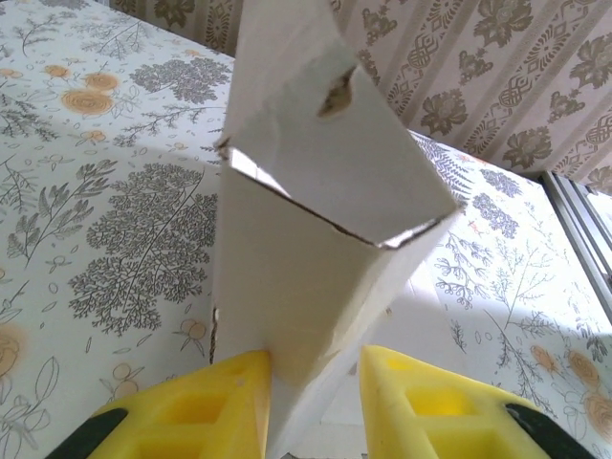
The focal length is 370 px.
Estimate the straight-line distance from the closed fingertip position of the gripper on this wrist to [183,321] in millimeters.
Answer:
149

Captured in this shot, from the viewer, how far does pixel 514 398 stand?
0.066m

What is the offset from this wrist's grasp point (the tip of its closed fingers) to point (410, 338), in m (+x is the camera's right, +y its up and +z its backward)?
(0.071, -0.043, -0.173)

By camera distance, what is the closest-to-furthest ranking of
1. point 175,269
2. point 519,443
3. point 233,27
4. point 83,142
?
point 519,443 < point 175,269 < point 83,142 < point 233,27

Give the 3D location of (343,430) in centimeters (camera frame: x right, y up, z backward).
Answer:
(1.9, -11.1, -20.6)

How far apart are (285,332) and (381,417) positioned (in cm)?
2.6

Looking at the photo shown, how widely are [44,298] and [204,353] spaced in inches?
3.64

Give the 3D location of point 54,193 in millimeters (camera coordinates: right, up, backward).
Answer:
(-176, 25, -254)

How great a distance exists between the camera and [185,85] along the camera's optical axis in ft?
1.341

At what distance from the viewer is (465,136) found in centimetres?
56.4

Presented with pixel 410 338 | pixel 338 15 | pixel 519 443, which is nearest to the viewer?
pixel 519 443

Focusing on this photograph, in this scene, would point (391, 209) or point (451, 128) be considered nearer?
point (391, 209)

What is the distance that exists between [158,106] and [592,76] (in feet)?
1.754

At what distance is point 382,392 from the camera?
0.224 feet

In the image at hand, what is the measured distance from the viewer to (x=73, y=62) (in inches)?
14.59

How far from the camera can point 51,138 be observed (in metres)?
0.290

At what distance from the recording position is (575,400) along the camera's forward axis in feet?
0.898

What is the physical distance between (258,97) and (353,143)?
17mm

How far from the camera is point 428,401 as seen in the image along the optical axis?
7.2cm

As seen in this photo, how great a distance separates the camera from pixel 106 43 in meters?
0.420

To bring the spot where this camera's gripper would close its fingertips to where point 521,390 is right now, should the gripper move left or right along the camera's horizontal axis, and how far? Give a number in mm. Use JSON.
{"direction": "right", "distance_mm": 150}

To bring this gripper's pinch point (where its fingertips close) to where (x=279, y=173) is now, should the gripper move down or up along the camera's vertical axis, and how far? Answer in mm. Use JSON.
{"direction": "up", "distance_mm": 43}

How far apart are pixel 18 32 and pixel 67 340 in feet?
1.188

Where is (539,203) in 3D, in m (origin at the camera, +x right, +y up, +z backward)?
(0.305, 0.036, -0.488)

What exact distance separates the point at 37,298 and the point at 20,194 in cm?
8.6

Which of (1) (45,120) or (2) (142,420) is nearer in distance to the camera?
(2) (142,420)

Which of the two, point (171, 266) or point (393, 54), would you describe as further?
point (393, 54)
